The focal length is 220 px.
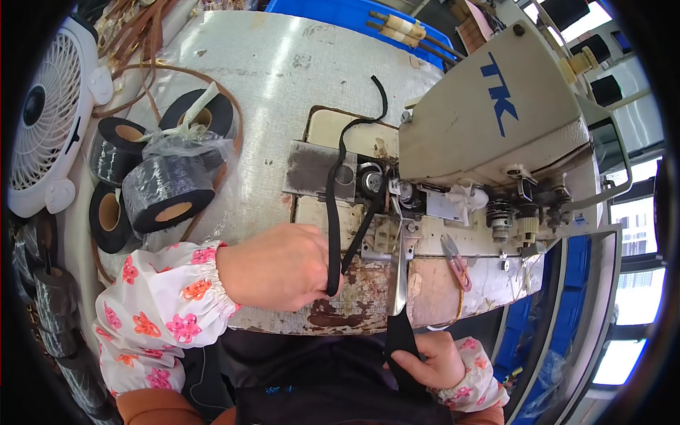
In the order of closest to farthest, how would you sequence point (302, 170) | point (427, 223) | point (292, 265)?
point (292, 265), point (302, 170), point (427, 223)

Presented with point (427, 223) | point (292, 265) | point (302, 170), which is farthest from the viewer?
point (427, 223)

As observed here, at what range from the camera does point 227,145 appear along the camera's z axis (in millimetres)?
119

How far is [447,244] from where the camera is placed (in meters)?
0.293

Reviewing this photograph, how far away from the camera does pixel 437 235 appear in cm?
29.3

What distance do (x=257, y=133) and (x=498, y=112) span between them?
0.239 meters

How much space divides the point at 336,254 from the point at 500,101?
162 millimetres

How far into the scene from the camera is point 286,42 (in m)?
0.261

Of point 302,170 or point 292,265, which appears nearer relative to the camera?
point 292,265

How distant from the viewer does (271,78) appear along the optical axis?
0.246 metres

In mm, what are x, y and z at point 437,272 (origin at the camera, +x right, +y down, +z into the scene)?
(141, 93, 285)

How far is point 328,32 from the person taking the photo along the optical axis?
0.943ft

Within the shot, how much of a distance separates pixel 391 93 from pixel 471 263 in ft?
1.027

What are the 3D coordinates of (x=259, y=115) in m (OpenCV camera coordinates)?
(-0.100, -0.114, 0.236)

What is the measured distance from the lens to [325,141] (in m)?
0.258

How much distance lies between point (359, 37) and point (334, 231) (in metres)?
0.358

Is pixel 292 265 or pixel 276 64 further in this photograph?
pixel 276 64

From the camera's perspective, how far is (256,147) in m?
0.232

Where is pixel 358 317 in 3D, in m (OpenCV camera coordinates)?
(0.023, 0.135, 0.245)

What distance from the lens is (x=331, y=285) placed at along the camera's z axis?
0.167 m

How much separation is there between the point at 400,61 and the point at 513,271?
50.7 cm

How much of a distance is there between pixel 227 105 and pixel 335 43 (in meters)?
0.227
